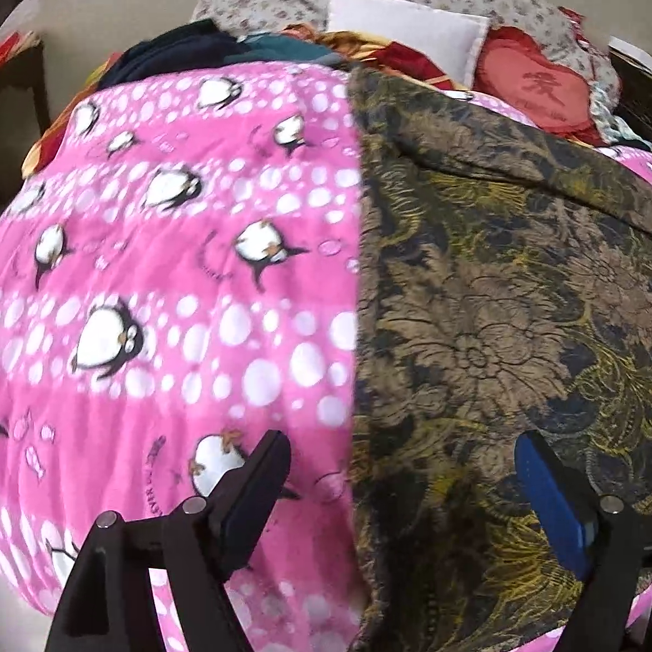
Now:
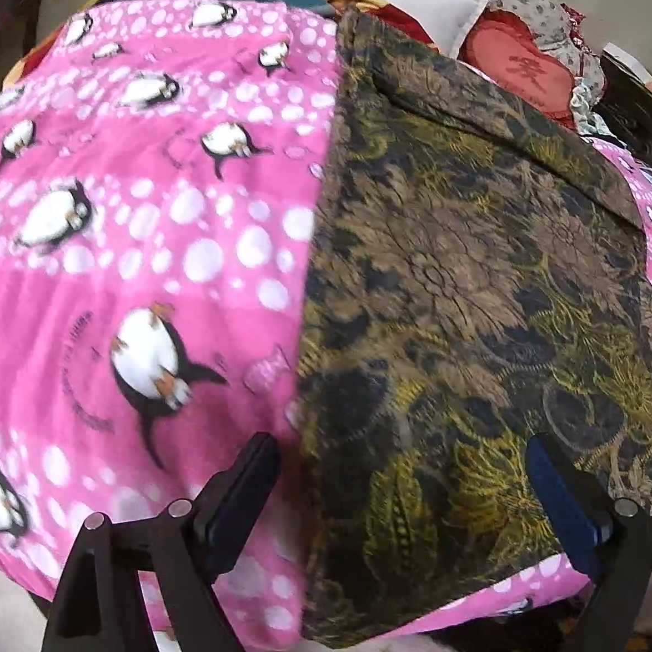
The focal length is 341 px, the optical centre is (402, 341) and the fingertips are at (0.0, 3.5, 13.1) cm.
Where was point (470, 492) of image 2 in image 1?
[505, 564]
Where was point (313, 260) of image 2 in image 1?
[359, 370]
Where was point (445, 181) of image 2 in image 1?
[482, 243]
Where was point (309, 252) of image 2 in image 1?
[355, 363]
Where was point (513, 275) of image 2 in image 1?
[557, 334]
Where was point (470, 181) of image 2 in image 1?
[506, 237]
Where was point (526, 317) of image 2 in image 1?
[571, 379]
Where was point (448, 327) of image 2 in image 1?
[490, 409]
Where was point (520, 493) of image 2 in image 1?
[554, 559]
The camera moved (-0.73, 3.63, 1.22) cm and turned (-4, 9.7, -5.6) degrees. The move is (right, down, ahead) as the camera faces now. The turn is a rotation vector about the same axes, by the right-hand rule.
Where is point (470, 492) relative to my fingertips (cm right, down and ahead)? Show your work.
In image 1: (505, 564)
Lens distortion: too large to triangulate
Depth ≈ 14.6 cm
Right of the camera ≈ 3.1 cm
Down from the camera ≈ 7.1 cm
From the fingertips = (right, down, depth) - fingertips = (3.1, 7.1, 14.6) - (0.0, 3.5, 13.1) = (3.1, 3.6, 1.5) cm
Between the fingers? no
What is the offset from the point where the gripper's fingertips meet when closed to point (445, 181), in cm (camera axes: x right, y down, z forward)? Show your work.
In image 1: (482, 243)
Lens distortion: too large to triangulate
Depth ≈ 24.8 cm
Right of the camera ≈ 3.4 cm
Down from the camera ≈ -12.7 cm
From the fingertips = (right, down, depth) - fingertips = (3.4, -12.7, 24.8) - (0.0, 3.5, 13.1) = (3.4, -16.2, 11.7) cm
Between the fingers? no
